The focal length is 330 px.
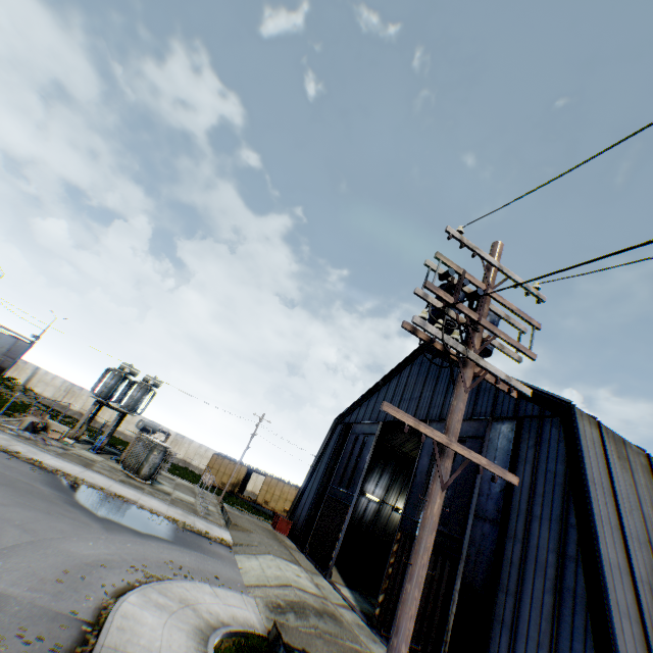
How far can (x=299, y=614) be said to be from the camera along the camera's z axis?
1330 centimetres

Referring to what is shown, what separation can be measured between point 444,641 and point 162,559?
1162 cm

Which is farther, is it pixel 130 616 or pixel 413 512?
pixel 413 512

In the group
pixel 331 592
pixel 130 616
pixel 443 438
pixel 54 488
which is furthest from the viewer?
pixel 331 592

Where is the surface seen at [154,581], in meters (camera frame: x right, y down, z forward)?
(-6.20, 9.17, 11.77)

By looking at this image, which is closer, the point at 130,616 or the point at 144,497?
the point at 130,616

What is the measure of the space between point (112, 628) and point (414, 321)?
34.7 feet

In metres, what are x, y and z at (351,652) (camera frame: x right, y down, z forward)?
(0.90, 11.80, 11.82)

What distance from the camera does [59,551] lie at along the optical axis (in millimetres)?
10750

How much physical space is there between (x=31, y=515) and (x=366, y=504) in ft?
92.1

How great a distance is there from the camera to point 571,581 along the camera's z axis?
1002 centimetres

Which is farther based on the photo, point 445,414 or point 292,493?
point 292,493

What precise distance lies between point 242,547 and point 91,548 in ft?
35.7

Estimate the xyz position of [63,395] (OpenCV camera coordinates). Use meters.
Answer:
(-34.63, 9.08, 43.03)

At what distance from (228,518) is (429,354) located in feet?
64.6

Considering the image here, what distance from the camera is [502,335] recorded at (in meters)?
5.34

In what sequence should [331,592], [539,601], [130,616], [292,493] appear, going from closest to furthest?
[130,616]
[539,601]
[331,592]
[292,493]

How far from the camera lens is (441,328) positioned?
4863mm

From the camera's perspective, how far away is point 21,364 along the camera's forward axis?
42.3m

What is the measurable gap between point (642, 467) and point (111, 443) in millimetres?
44402

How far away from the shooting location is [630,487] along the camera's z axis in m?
11.9

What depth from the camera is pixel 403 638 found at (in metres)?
3.55

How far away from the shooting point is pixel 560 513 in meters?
11.2
